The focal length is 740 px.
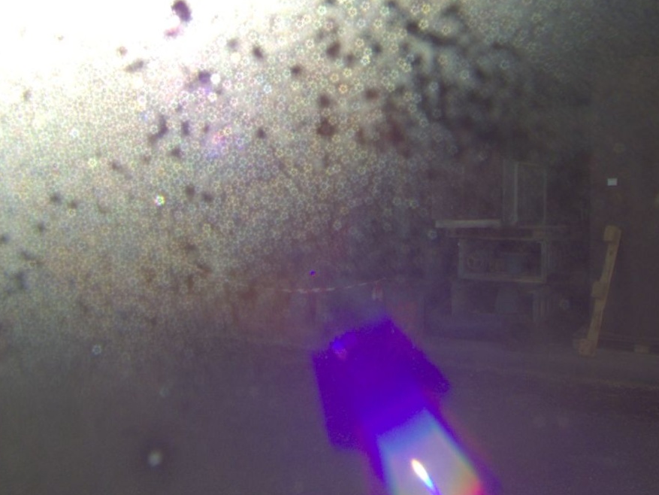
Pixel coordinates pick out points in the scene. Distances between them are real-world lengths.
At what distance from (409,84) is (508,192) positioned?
10169 mm

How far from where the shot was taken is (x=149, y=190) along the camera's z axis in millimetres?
19922

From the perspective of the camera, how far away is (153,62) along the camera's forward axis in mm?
18399

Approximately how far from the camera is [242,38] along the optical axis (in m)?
16.1

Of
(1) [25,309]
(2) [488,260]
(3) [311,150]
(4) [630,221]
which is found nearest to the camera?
(4) [630,221]

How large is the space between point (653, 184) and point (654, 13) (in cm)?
801

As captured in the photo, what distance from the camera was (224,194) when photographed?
22.6 metres

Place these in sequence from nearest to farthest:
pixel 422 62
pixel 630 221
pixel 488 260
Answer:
pixel 630 221
pixel 488 260
pixel 422 62

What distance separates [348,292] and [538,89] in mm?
13196

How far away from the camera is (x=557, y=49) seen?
631 inches

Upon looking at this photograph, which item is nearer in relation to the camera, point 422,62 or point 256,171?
point 422,62

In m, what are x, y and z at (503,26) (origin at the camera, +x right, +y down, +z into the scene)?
(3.41, -4.20, 14.71)

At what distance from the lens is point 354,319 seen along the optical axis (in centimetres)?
833

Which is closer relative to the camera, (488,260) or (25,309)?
(488,260)

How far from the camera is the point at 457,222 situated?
25.8ft

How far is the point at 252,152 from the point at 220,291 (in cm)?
1602

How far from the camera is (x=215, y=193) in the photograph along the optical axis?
2224 cm

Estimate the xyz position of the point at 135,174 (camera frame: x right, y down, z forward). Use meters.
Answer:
(-5.24, -1.90, 19.44)

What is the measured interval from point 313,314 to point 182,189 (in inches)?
549

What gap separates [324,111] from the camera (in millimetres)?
23158

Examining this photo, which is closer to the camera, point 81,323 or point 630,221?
point 630,221

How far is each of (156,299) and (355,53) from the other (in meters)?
8.36

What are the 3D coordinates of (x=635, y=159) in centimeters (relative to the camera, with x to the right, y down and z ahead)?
(280, -79, 705)
